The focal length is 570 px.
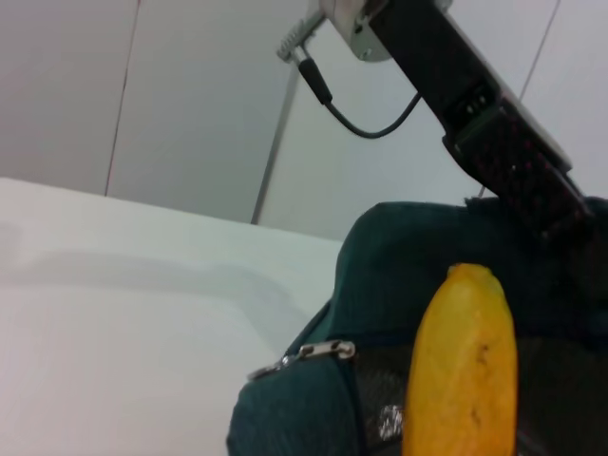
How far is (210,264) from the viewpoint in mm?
567

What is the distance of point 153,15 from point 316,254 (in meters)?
0.544

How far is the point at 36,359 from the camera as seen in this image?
14.16 inches

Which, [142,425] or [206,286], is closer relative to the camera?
[142,425]

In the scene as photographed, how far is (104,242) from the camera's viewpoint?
533 mm

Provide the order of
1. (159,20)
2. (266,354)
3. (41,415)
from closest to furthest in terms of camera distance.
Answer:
(41,415), (266,354), (159,20)

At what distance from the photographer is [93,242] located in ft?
1.727

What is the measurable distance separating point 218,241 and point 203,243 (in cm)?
2.3

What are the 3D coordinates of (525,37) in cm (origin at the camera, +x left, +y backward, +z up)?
(-22.9, -61.7, 20.5)

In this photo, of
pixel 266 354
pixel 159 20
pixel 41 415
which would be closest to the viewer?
pixel 41 415

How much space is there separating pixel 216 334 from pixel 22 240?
18.6cm

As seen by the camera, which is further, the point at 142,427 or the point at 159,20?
the point at 159,20

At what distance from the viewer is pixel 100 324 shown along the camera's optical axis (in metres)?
0.416

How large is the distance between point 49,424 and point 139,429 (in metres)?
0.048

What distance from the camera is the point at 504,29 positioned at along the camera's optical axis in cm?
61.8

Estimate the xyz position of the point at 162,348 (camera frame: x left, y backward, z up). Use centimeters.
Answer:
(10.6, -41.5, -8.5)

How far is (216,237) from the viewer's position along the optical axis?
634mm

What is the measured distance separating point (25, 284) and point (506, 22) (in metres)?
0.527

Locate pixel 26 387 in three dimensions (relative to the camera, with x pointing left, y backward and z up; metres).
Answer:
(0.164, -0.336, -0.091)

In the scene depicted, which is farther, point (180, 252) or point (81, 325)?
point (180, 252)

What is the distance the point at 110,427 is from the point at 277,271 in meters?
0.298

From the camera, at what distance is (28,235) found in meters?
0.499

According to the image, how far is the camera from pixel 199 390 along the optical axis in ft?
1.260
